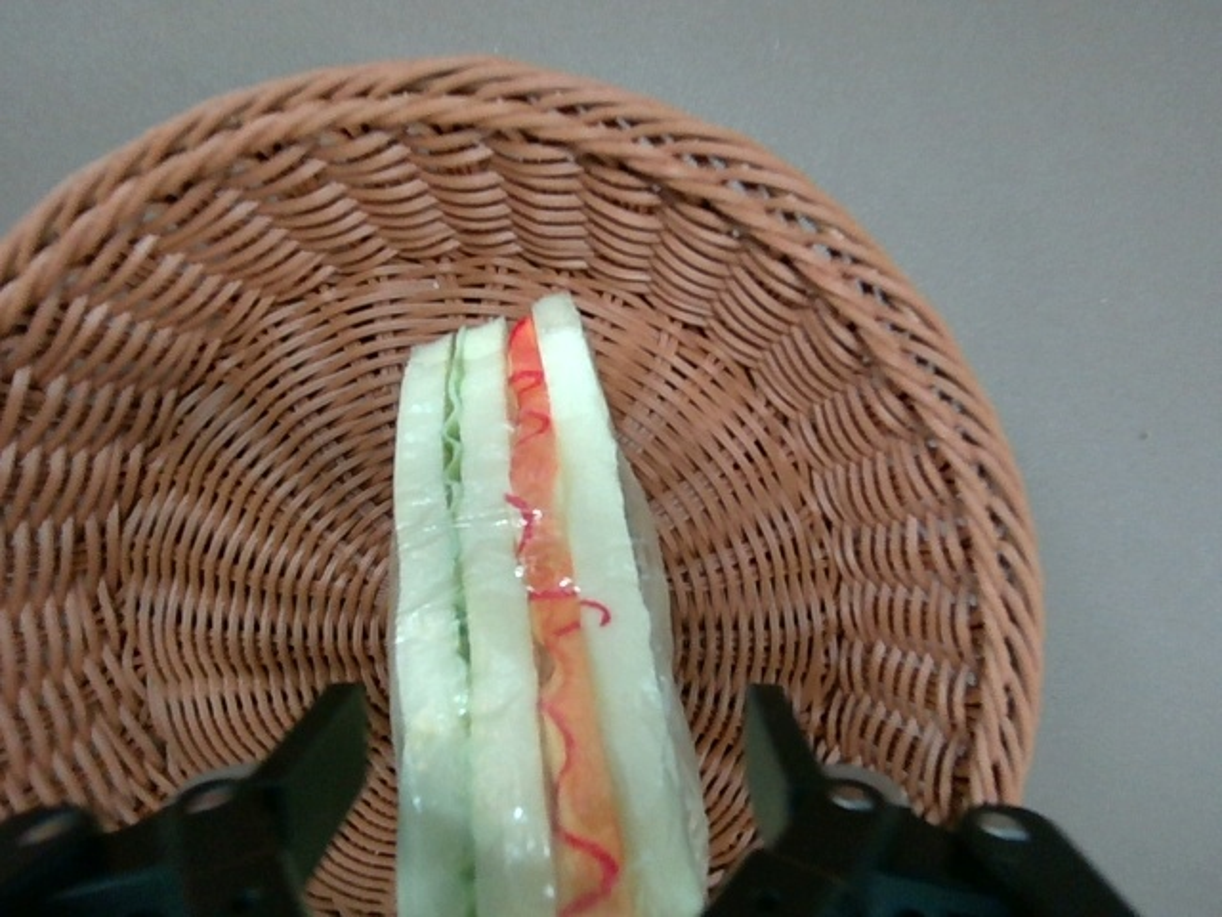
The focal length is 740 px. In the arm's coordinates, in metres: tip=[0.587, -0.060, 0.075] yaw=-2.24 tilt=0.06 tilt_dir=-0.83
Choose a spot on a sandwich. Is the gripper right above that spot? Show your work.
Sandwich: at (526, 631)
Where the gripper would land: (561, 705)
Gap right in the picture ~ -0.004 m
Gap up in the picture ~ 0.025 m
Picture right, in the arm's axes = (cos(yaw), sin(yaw)) = (cos(-2.24), sin(-2.24)) = (-0.620, -0.784)
Picture up, in the arm's axes = (-sin(yaw), cos(yaw)) = (0.784, -0.620)
Move = gap right * picture right + gap up * picture up = -0.004 * (-0.620, -0.784) + 0.025 * (0.784, -0.620) = (0.022, -0.012) m
New position = tip + move = (0.587, -0.060) + (0.022, -0.012) = (0.609, -0.072) m
Distance to move = sqrt(0.022**2 + (-0.012)**2) = 0.025 m
Lined up (within 0.02 m)? 0.025 >= 0.02, so no
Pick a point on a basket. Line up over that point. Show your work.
Basket: at (839, 383)
Where the gripper would land: (561, 705)
Gap right in the picture ~ 0.071 m
Gap up in the picture ~ 0.070 m
Picture right, in the arm's axes = (cos(yaw), sin(yaw)) = (cos(-2.24), sin(-2.24)) = (-0.620, -0.784)
Picture up, in the arm's axes = (-sin(yaw), cos(yaw)) = (0.784, -0.620)
Move = gap right * picture right + gap up * picture up = 0.071 * (-0.620, -0.784) + 0.070 * (0.784, -0.620) = (0.011, -0.099) m
New position = tip + move = (0.587, -0.060) + (0.011, -0.099) = (0.598, -0.159) m
Distance to move = sqrt(0.011**2 + (-0.099)**2) = 0.100 m
Lined up to begin with (within 0.02 m)? 0.100 >= 0.02, so no
